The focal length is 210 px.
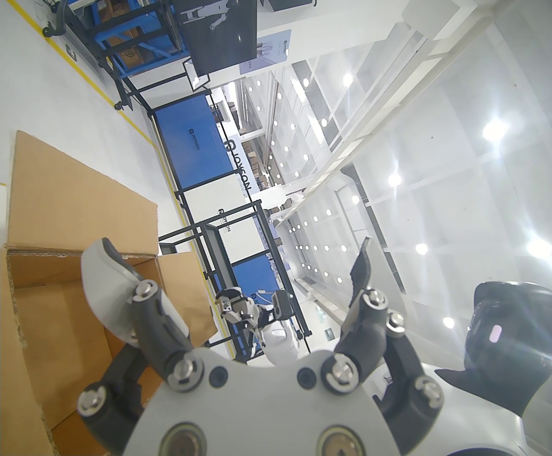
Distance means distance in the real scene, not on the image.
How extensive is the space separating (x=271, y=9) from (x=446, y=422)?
14.188 ft

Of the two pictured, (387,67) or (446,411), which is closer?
(446,411)

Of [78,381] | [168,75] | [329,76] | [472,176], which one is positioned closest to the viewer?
[78,381]

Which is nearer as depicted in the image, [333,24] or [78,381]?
[78,381]

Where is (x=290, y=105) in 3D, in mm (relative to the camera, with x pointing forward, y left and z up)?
(5553, -729, 3442)

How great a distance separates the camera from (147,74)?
2747mm

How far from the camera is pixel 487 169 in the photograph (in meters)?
3.42

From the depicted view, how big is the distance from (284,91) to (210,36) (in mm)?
3851

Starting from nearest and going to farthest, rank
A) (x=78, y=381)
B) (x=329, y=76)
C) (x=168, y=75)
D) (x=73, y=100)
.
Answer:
(x=78, y=381) → (x=73, y=100) → (x=168, y=75) → (x=329, y=76)

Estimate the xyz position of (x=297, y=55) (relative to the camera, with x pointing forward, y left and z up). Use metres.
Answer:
(3.382, -0.580, 2.989)

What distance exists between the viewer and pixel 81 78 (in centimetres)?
171.5

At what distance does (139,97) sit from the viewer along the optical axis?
2993mm

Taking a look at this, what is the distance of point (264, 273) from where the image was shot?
10.782ft

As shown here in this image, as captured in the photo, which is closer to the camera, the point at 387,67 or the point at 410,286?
the point at 387,67

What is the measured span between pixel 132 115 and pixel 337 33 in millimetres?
3434

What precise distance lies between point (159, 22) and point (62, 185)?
2.92 metres

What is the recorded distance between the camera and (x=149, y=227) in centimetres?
42.8

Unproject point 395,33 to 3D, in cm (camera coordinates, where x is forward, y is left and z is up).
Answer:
(357.9, -250.8, 377.0)

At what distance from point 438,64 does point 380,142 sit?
201.8 cm

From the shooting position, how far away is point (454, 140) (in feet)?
12.56

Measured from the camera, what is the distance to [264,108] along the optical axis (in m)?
5.43

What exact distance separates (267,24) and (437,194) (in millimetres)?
4669

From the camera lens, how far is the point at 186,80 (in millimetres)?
3080
